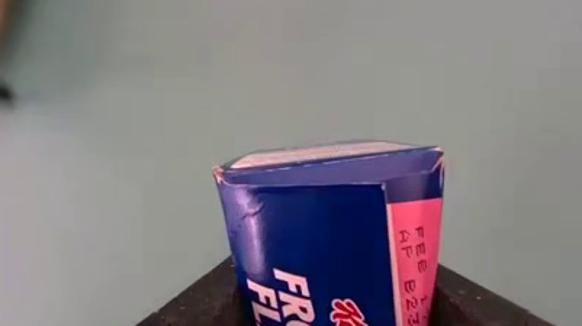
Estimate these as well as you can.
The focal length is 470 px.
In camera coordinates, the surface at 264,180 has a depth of 0.079 meters.
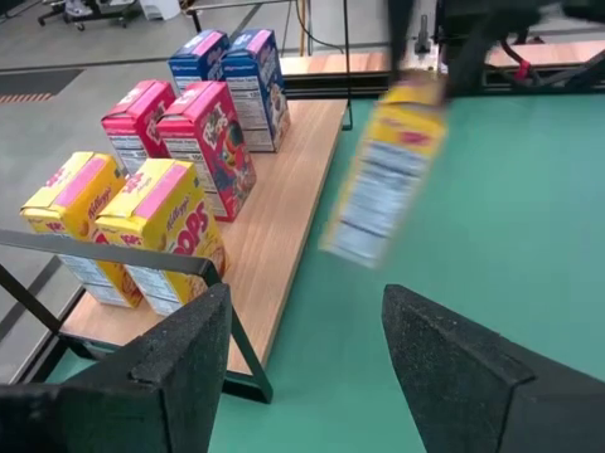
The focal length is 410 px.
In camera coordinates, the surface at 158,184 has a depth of 0.280 meters.
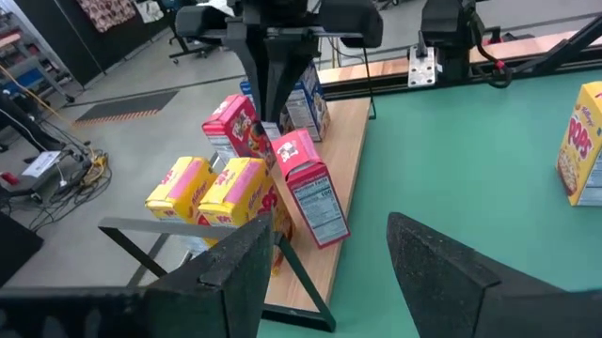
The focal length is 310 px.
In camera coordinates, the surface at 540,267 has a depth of 0.316 meters.
